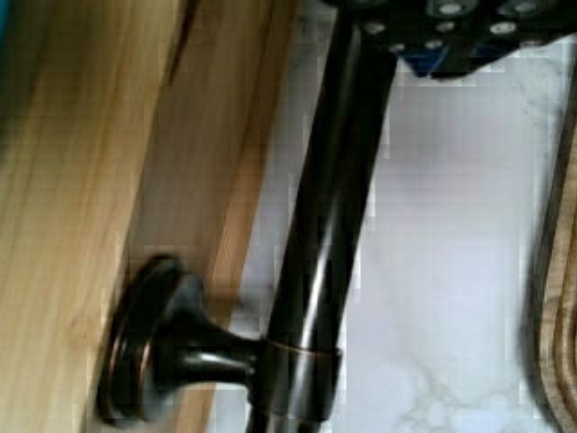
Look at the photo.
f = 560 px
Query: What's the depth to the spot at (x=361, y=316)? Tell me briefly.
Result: 25.0 cm.
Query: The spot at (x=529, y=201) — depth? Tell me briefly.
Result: Estimated at 24.6 cm.
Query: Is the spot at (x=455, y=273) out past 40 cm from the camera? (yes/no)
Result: No
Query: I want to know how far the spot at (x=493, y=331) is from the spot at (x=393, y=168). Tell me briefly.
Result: About 8.5 cm apart.
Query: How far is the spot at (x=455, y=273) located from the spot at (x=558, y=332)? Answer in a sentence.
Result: The distance is about 5.0 cm.
